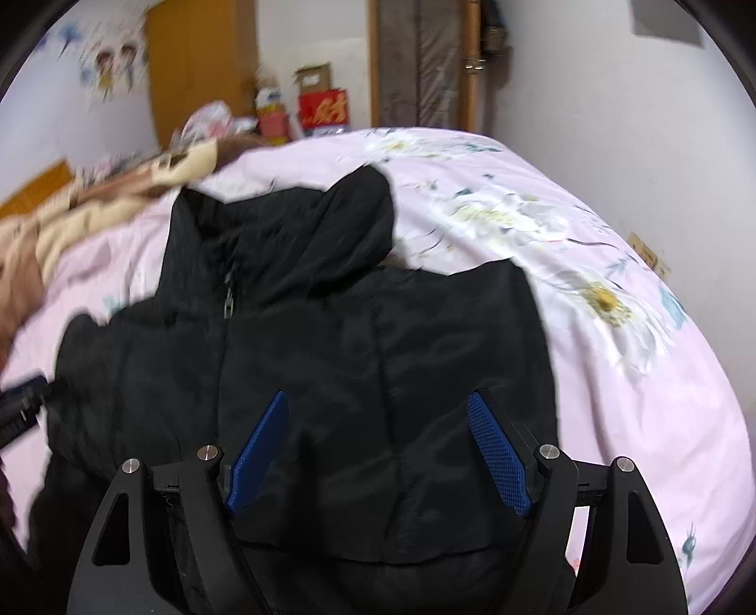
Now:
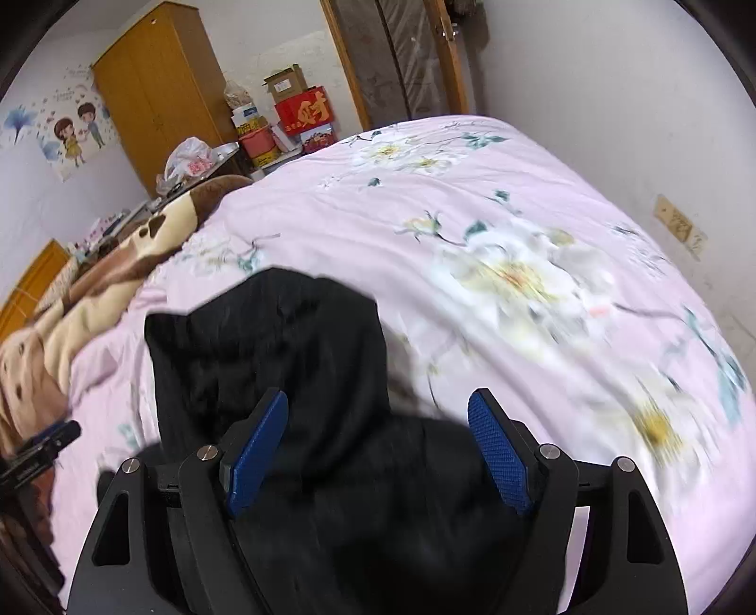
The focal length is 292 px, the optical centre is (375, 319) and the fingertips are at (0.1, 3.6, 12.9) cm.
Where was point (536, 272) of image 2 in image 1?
[507, 216]
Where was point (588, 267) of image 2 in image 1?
[547, 214]
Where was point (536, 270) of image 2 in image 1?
[507, 215]
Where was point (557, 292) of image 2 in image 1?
[522, 228]
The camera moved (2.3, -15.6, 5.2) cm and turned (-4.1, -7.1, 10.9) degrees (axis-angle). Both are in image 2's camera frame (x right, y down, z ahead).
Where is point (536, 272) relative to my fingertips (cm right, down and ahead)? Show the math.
In image 1: (507, 216)
Lens distortion: too large to triangulate
Depth ≈ 26.5 cm
Right of the camera ≈ 16.6 cm
Down from the camera ≈ -4.8 cm
Offset = (right, down, depth) - fingertips = (16.6, -4.8, 26.5) - (0.1, 3.6, 12.9) = (16.5, -8.4, 13.6) cm
Between the fingers? no
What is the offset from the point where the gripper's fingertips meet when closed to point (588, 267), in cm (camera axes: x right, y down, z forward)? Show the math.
In image 1: (547, 214)
Lens distortion: too large to triangulate
Depth ≈ 23.6 cm
Right of the camera ≈ 21.7 cm
Down from the camera ≈ -5.3 cm
Offset = (right, down, depth) - fingertips = (21.7, -5.3, 23.6) - (0.1, 3.6, 12.9) = (21.6, -8.9, 10.7) cm
Between the fingers? no
